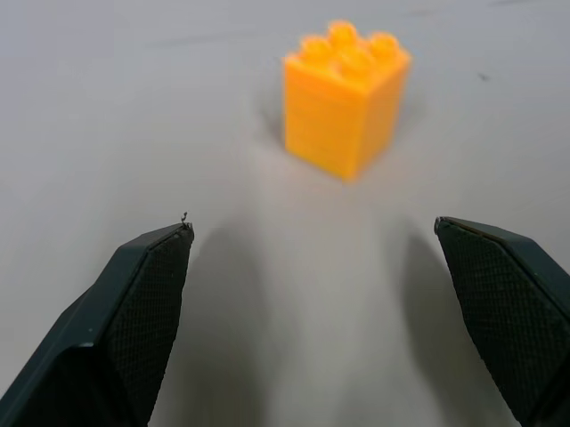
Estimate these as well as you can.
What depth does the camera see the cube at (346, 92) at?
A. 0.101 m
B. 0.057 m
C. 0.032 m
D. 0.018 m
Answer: A
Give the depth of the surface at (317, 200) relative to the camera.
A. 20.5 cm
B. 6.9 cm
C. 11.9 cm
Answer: C
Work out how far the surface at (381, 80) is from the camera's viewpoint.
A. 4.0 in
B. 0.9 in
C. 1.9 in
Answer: A
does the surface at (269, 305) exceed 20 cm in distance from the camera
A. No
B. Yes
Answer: A
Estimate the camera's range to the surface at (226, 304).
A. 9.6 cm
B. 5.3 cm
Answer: A
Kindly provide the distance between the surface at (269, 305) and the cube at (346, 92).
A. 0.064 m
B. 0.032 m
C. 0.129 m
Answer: A
